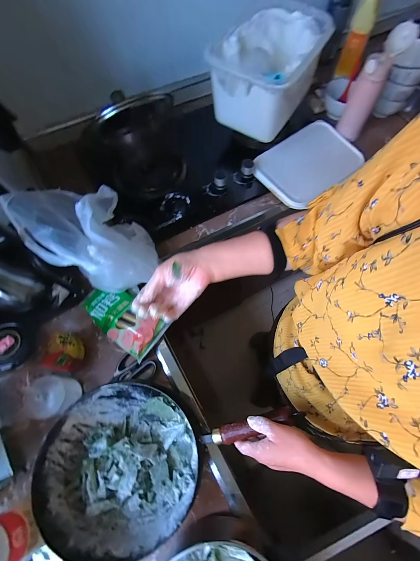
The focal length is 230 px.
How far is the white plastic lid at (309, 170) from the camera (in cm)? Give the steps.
Edge pixels: (268, 190), (342, 137)
Actual size ≈ 27.8 cm
Apparent size = √((342 − 268)² + (190 − 137)²) = 91 px
Depth = focal length × actual size / apparent size = 230 × 27.8 / 91 = 70.3 cm
